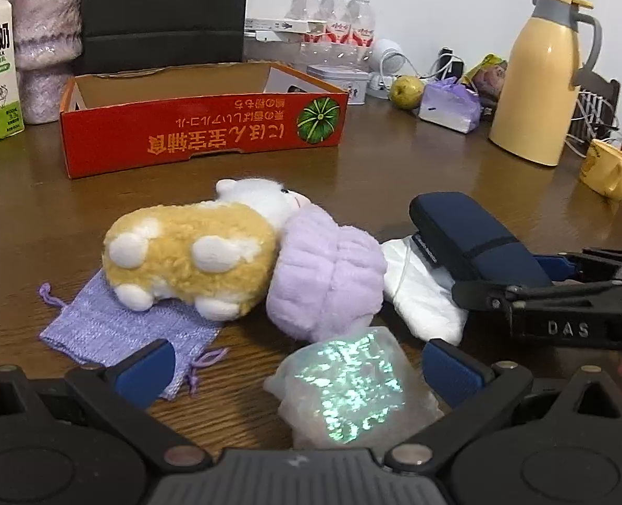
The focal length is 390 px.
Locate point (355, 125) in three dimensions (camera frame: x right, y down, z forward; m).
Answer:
(0.068, -0.195, 0.575)

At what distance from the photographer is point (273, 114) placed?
41.2 cm

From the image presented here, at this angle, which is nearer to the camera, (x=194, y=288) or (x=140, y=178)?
(x=194, y=288)

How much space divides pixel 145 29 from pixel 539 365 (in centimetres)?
63.1

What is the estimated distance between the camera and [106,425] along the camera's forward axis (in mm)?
68

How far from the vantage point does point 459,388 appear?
108 mm

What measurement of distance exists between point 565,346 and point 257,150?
0.367 meters

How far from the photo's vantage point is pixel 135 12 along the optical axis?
18.07 inches

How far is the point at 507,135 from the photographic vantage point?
59.3cm

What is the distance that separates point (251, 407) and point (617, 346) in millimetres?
183

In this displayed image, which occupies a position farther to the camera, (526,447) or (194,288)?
(194,288)

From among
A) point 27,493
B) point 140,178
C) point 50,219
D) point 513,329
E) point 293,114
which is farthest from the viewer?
point 293,114

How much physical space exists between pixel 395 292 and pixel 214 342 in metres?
0.109

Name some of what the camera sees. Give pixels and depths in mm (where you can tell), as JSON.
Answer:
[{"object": "iridescent bag", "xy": [347, 389]}, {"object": "plush toy", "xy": [192, 254], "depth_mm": 182}]

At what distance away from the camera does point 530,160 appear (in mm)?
582

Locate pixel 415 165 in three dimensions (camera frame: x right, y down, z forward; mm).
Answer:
(133, -110, 473)

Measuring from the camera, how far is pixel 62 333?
0.582 ft

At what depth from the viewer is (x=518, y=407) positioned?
80 millimetres
